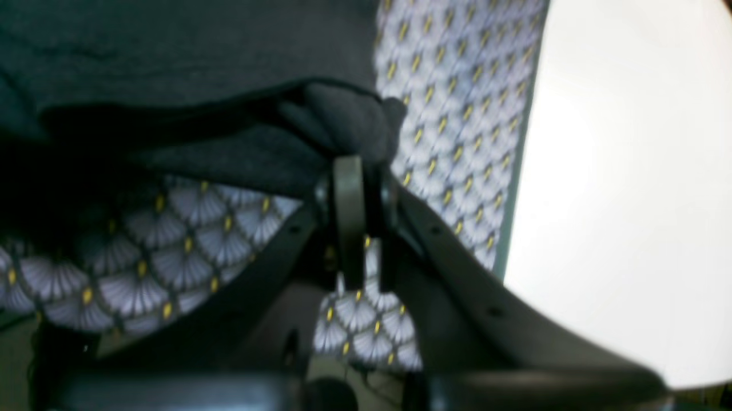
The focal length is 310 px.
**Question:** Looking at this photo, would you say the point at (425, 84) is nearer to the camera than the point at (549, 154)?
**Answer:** Yes

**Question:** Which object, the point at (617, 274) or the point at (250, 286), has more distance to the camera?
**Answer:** point at (617, 274)

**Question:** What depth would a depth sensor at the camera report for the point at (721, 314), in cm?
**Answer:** 46.2

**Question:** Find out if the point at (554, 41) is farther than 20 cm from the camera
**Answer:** Yes

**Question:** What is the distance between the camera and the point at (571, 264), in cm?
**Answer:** 32.3

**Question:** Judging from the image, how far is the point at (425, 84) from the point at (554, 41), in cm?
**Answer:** 18.1

